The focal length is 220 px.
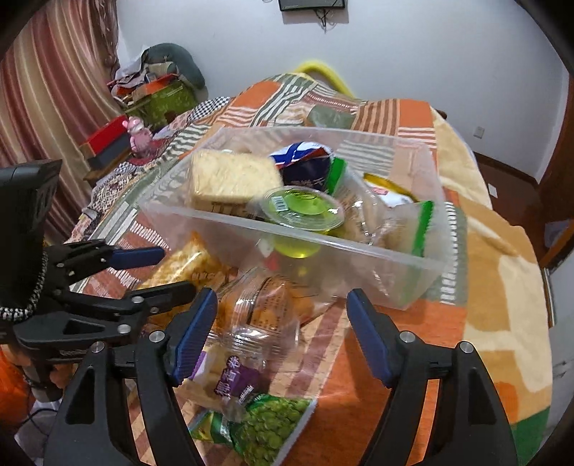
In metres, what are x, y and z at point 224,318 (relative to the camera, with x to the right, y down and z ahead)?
(-0.033, 0.047, 0.121)

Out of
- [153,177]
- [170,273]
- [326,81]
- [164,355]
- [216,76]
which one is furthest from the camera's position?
[216,76]

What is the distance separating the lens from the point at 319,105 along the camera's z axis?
499 millimetres

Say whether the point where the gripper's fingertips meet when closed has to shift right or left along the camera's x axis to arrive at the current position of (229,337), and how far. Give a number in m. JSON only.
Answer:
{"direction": "left", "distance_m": 0.030}

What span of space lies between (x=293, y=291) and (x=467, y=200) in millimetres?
255

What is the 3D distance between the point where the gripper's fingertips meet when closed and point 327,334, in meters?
0.050

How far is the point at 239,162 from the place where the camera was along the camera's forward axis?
0.583 ft

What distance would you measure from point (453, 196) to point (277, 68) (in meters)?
1.517

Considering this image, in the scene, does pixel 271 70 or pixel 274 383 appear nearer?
pixel 274 383

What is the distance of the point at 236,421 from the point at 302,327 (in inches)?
3.29

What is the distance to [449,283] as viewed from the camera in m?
0.151

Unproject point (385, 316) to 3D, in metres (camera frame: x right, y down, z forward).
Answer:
(0.046, 0.034, 0.086)

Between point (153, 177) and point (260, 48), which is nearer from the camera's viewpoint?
point (153, 177)

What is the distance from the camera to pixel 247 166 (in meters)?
0.177

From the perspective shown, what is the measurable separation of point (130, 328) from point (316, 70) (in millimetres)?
1592

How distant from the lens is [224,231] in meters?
0.154

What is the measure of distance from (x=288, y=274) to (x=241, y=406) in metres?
0.103

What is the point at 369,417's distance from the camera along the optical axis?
0.329 feet

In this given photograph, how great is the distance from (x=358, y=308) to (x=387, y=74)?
156.5 cm

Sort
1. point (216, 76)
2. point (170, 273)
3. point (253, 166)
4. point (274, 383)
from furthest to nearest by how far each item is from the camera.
point (216, 76) > point (253, 166) > point (170, 273) > point (274, 383)

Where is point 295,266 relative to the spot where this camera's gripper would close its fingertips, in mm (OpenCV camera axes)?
(10, -17, 26)

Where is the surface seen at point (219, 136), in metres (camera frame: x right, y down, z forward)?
(-0.080, -0.132, 0.259)

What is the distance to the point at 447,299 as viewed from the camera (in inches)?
5.65

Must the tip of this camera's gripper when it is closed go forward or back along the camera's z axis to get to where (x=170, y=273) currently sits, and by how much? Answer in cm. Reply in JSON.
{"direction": "forward", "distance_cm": 2.1}

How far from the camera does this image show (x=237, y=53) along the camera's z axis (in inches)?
45.17

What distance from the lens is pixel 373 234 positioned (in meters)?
0.134

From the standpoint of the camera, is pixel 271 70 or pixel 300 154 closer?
pixel 300 154
